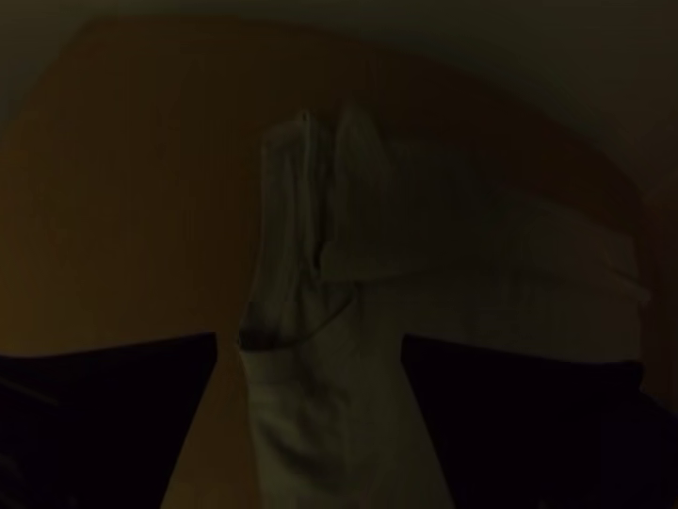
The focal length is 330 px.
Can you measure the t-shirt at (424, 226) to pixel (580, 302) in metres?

0.248 m

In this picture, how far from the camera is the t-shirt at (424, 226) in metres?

0.266 m

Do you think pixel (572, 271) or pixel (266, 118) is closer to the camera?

pixel (266, 118)

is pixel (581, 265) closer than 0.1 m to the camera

no

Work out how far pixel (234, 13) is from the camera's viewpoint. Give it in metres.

0.343 m

